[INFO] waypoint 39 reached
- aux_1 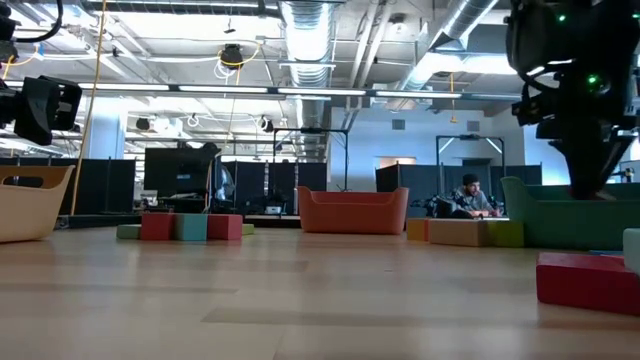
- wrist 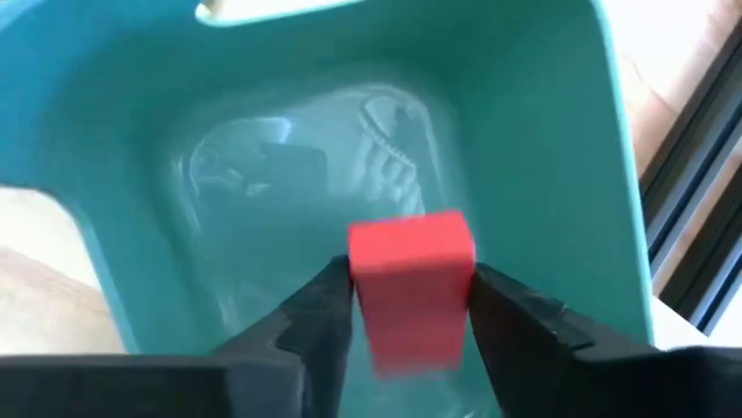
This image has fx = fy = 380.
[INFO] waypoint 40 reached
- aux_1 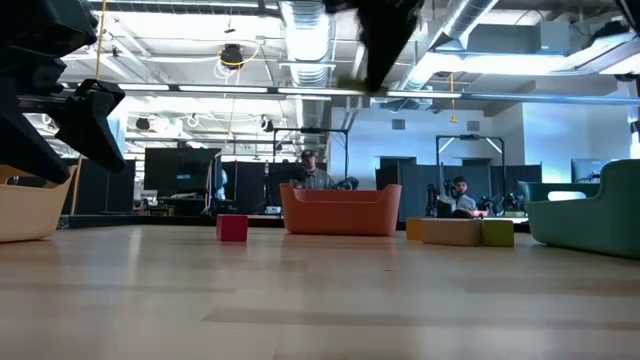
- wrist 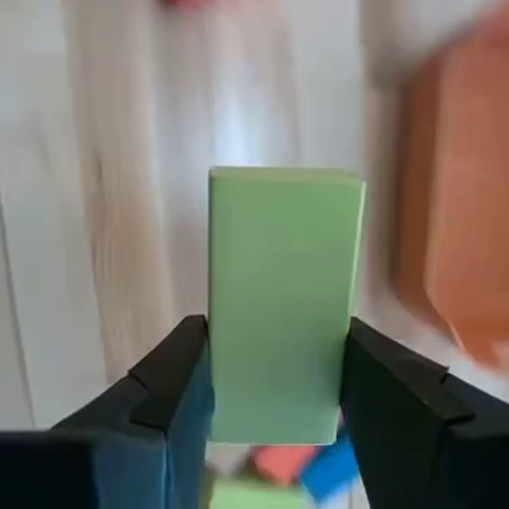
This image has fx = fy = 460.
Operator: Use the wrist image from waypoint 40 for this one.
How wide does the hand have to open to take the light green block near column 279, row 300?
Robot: Best guess: 29 mm.
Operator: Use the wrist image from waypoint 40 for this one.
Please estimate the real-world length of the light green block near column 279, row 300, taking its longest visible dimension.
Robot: Best guess, 62 mm.
